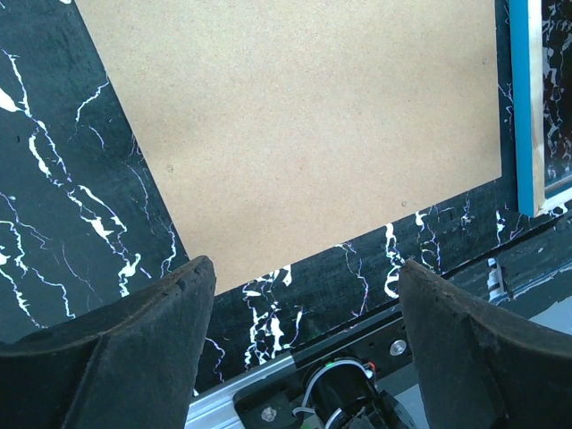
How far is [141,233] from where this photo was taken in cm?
29.5

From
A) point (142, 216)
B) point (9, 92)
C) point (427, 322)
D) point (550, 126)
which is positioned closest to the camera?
point (427, 322)

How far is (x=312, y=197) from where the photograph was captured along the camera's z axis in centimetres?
32.1

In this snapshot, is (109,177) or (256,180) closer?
(109,177)

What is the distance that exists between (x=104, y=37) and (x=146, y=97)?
0.041 m

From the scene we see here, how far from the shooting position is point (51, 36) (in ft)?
0.785

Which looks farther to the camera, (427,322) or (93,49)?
(93,49)

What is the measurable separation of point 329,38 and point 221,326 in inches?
9.89

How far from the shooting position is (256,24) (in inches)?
10.48

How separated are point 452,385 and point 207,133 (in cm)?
23.4

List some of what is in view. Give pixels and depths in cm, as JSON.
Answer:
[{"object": "backing board", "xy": [298, 135], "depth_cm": 30.0}]

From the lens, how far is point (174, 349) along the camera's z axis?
109 mm

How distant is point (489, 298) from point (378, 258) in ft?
0.585

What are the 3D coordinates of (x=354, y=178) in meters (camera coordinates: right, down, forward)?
(0.059, -0.031, 0.326)

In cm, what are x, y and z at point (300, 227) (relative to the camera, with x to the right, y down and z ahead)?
(1.3, 1.1, 32.8)

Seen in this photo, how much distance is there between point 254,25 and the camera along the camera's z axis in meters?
0.266

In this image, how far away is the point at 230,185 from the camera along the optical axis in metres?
0.297

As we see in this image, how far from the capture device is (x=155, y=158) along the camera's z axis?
27.5 cm
